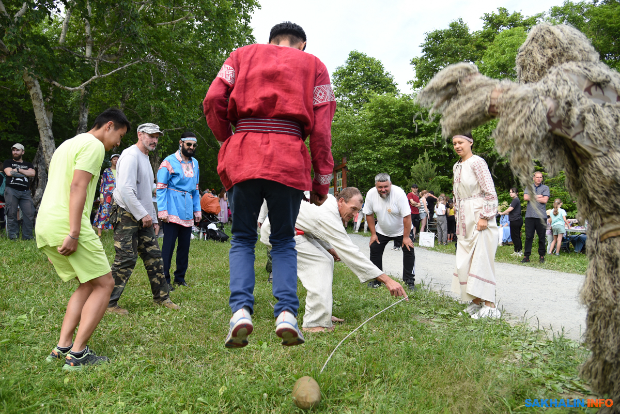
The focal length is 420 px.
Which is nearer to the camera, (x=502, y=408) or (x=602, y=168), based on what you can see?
(x=602, y=168)

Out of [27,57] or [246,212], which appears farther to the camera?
[27,57]

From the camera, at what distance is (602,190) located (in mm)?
2094

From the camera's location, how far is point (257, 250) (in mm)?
10984

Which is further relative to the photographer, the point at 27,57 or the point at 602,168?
the point at 27,57

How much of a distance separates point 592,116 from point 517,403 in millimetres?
1847

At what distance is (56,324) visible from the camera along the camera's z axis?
4.27m

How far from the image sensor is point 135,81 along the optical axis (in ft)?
48.3

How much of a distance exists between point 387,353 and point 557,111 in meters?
2.33

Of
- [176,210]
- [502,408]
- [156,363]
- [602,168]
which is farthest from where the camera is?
[176,210]

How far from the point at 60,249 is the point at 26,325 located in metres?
1.66

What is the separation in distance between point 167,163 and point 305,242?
2.89 m

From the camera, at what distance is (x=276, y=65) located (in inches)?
108

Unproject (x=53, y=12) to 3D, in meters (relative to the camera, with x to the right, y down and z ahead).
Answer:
(-7.22, -5.50, 11.76)

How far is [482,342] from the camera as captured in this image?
371 centimetres

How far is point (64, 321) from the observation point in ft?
11.0

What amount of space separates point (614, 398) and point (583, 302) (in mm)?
474

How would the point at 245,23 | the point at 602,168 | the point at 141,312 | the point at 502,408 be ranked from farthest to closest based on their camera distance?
the point at 245,23
the point at 141,312
the point at 502,408
the point at 602,168

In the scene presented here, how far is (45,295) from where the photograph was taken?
536 centimetres

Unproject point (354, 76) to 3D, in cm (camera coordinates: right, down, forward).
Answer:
(398, -1174, 3756)

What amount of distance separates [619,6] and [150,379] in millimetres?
28870

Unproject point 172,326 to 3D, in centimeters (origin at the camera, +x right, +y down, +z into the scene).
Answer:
(-142, 124, 431)

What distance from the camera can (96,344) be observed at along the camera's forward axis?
373cm
